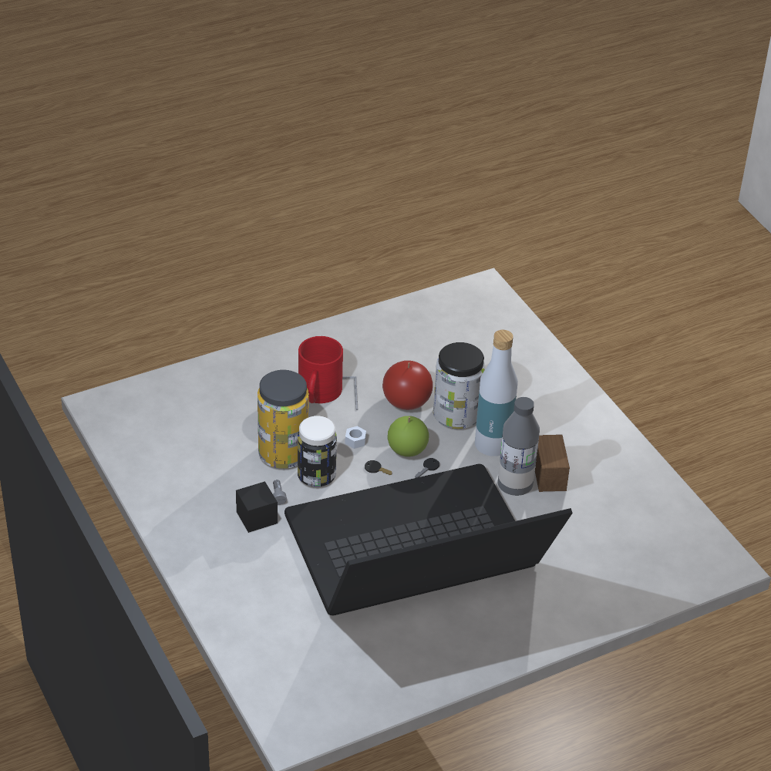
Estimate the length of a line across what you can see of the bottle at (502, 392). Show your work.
Real span ≈ 5.7 cm
Edges: (480, 391), (516, 394)
Apparent span = √((516 − 480)² + (394 − 391)²) = 36 px
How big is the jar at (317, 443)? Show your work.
Real span ≈ 11.6 cm
Edges: (317, 415), (317, 486)
Apparent span = 486 − 415 = 71 px
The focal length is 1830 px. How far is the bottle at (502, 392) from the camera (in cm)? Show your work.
Depth = focal length × real span ÷ apparent span = 1830 × 5.7 ÷ 36 = 289.8 cm
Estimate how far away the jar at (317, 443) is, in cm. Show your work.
Depth = focal length × real span ÷ apparent span = 1830 × 11.6 ÷ 71 = 299.0 cm
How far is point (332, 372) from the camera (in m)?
3.024
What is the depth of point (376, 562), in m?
2.542
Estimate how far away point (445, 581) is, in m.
2.729
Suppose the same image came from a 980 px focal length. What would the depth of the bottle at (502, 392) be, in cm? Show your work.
Depth = focal length × real span ÷ apparent span = 980 × 5.7 ÷ 36 = 155.2 cm
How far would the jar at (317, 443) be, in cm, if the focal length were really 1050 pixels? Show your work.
Depth = focal length × real span ÷ apparent span = 1050 × 11.6 ÷ 71 = 171.5 cm
